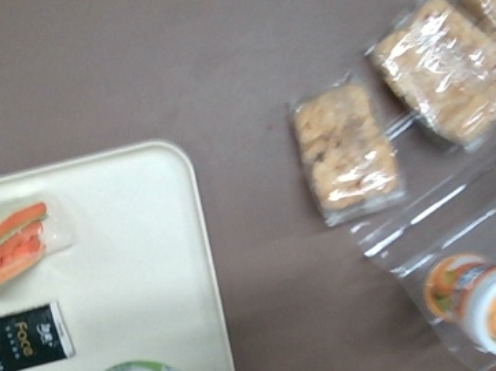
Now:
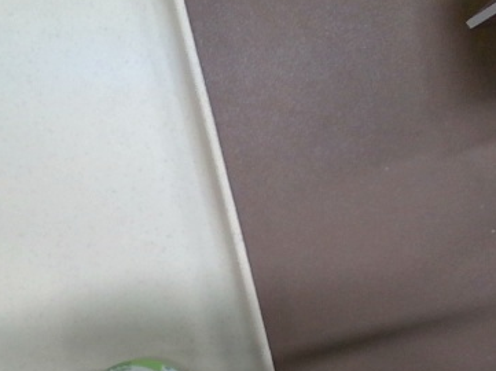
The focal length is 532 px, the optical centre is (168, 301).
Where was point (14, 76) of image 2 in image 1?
[124, 197]
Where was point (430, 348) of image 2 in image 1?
[293, 317]
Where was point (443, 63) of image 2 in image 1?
[299, 201]
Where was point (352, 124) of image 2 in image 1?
[262, 223]
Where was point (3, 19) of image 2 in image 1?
[121, 174]
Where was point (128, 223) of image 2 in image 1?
[168, 259]
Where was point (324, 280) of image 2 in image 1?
[249, 287]
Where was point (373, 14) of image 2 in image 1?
[271, 180]
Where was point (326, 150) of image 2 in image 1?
[251, 233]
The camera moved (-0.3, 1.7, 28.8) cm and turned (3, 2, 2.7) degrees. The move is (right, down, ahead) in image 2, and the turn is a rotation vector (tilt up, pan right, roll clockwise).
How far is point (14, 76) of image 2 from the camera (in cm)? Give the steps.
In image 1: (124, 197)
Lens distortion: small
Corrected for the turn = (124, 197) rotated by (-3, -2, -2.7) degrees = (102, 228)
Disparity in y = 228 - 76 = 152 px
Pixels from centre = 228 - 301 = -73 px
Depth = (focal length * move down - pixels from centre * move ahead) / disparity = (532 * 1.7 - (-73) * 28.8) / 152 = (904.4 - (-2102.4)) / 152 = 3006.8 / 152 = 19.8 cm
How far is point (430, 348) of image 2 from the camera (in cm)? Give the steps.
In image 1: (293, 317)
Lens distortion: small
Corrected for the turn = (293, 317) rotated by (-3, -2, -2.7) degrees = (275, 339)
Disparity in x = 275 - 430 = -155 px
Pixels from centre = 275 - 168 = 107 px
Depth = (focal length * move right - pixels from centre * move ahead) / disparity = (532 * (-0.3) - 107 * 28.8) / (-155) = (-159.6 - 3081.6) / (-155) = -3241.2 / (-155) = 20.9 cm
